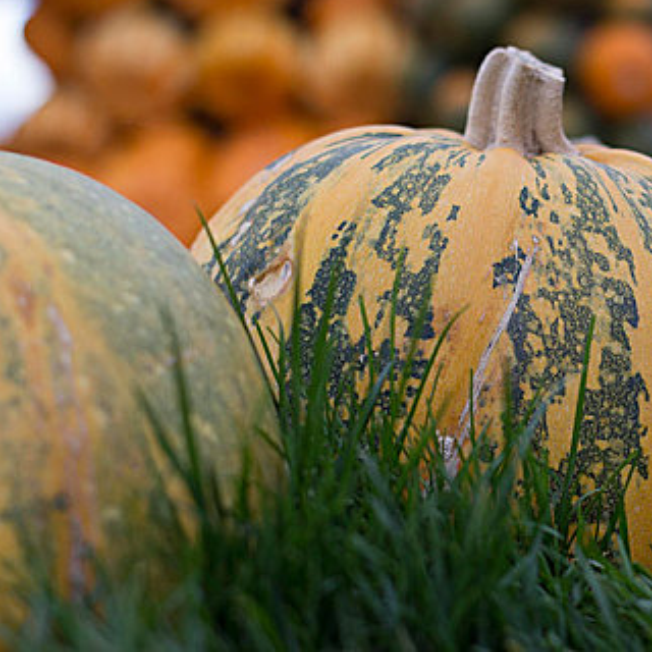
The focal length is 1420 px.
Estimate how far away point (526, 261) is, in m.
0.560
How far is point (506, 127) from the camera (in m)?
0.625
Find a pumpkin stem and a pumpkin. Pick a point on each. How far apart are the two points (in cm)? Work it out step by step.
Pumpkin stem: pixel (518, 104), depth: about 62.6 cm
Pumpkin: pixel (542, 300), depth: about 55.1 cm
Offset in the image plane: about 8.6 cm
Depth offset = 62.6 - 55.1 = 7.5 cm
Straight-line distance = sqrt(offset in the image plane^2 + depth offset^2) = sqrt(8.6^2 + 7.5^2) = 11.4 cm
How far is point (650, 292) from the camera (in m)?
0.570
